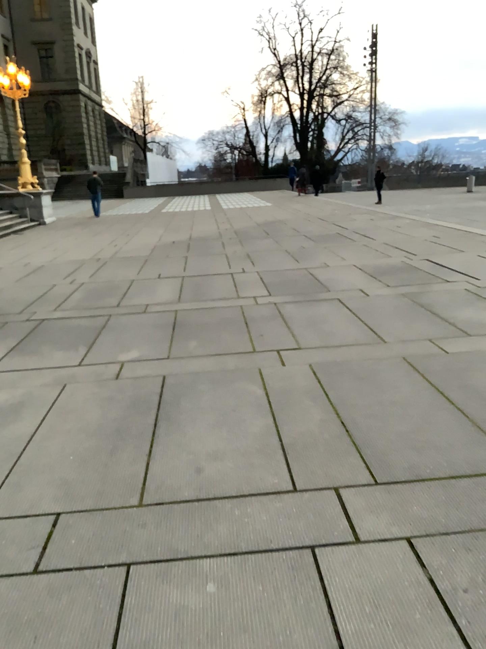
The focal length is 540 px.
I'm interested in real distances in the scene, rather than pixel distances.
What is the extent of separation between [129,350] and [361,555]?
3142mm

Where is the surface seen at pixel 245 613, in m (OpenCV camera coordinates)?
(0.01, 1.04, 1.90)

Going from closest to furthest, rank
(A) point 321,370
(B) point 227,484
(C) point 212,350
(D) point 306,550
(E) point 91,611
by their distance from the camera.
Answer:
1. (E) point 91,611
2. (D) point 306,550
3. (B) point 227,484
4. (A) point 321,370
5. (C) point 212,350

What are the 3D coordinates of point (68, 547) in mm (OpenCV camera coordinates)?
(-735, 974, 2289)

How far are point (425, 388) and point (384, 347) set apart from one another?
0.86 meters

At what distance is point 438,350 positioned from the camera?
4.39m

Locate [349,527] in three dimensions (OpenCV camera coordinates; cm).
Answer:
(46, 90, 231)

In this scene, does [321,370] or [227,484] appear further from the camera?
[321,370]

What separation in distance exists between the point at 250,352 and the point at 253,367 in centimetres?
36

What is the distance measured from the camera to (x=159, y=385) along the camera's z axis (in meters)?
4.02

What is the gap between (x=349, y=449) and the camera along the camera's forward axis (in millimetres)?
2965

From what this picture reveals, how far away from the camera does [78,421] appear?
349 centimetres

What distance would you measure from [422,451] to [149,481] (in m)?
1.45

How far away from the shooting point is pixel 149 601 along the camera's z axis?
198cm

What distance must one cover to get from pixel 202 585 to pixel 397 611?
0.71 meters

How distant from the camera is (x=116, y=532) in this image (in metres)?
2.37

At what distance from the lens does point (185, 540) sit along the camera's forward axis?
2299 millimetres

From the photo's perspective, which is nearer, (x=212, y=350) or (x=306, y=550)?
(x=306, y=550)

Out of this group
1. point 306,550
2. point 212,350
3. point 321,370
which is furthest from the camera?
point 212,350

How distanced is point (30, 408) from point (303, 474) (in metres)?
2.04

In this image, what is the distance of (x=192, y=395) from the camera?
3812 millimetres

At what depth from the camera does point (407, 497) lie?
2.51 metres
